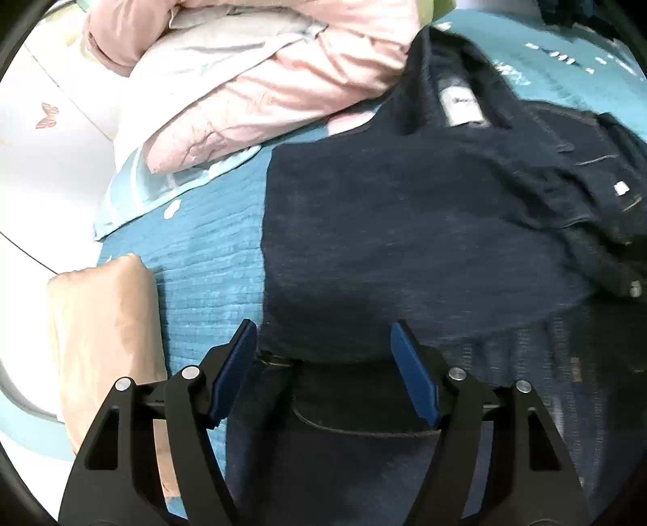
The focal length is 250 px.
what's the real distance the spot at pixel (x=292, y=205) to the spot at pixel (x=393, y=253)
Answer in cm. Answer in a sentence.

A string stretched from the spot at pixel (x=292, y=205) to the spot at pixel (x=393, y=253) would measure 10.2 cm.

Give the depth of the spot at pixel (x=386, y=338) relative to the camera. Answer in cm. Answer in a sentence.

From the viewpoint of this photo, the spot at pixel (x=386, y=338) is 13.7 cm away.

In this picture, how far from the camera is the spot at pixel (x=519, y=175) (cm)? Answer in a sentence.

Relative to the camera, the spot at pixel (x=519, y=175) sits at a depth of 12.3 cm.

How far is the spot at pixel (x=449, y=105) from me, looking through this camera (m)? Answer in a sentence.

The spot at pixel (x=449, y=105) is at a depth of 0.190 m.

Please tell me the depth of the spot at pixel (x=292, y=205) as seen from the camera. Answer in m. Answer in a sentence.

In camera coordinates, the spot at pixel (x=292, y=205) has a depth of 0.215 m.

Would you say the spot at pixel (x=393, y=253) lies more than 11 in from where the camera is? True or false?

False.

